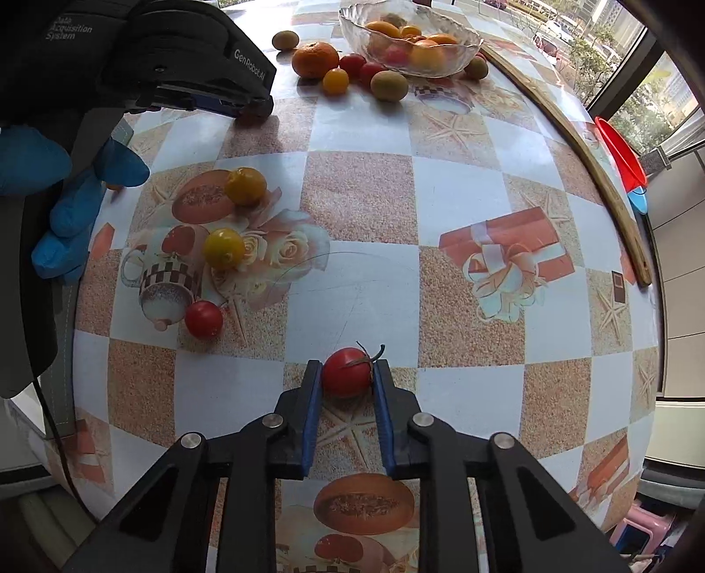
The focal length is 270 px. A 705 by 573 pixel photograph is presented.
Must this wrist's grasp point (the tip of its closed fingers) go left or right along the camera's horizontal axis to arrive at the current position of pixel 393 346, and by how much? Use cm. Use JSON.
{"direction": "right", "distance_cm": 2.2}

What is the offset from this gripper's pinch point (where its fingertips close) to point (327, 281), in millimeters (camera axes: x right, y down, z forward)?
(-10, -46, 6)

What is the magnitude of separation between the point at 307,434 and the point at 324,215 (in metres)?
0.110

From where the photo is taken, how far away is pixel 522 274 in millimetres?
135

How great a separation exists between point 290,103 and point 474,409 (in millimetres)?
237

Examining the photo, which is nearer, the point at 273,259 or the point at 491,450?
the point at 491,450

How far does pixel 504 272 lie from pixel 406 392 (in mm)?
94

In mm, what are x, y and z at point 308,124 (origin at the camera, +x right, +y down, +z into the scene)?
(-26, -122, 157)

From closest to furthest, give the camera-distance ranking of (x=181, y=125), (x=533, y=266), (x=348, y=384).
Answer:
(x=348, y=384) → (x=533, y=266) → (x=181, y=125)

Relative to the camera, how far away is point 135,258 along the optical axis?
14.1 centimetres

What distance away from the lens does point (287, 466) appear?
6.5cm

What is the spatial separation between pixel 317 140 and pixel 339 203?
2.09 inches

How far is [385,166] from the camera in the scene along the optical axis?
0.149 metres

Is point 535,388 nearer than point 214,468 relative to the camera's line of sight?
No

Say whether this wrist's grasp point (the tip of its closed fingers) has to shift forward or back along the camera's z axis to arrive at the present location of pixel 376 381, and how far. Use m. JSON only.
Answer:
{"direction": "back", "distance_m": 0.025}

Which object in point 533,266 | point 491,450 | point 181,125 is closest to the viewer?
point 491,450

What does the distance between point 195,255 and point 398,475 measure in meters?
0.148

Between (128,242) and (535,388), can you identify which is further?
(128,242)

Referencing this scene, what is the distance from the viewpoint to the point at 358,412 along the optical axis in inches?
4.88

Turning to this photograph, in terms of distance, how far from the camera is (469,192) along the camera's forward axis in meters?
0.146

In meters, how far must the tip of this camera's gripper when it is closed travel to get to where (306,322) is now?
0.033

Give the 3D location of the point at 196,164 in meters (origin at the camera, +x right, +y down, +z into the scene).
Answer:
(-0.106, -0.097, 0.153)

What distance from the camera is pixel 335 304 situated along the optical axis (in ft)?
0.438

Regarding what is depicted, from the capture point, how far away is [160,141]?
0.529 ft

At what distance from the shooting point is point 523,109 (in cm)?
16.6

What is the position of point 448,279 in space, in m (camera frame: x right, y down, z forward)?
(0.054, -0.011, 0.135)

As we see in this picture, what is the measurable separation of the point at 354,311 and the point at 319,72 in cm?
18.8
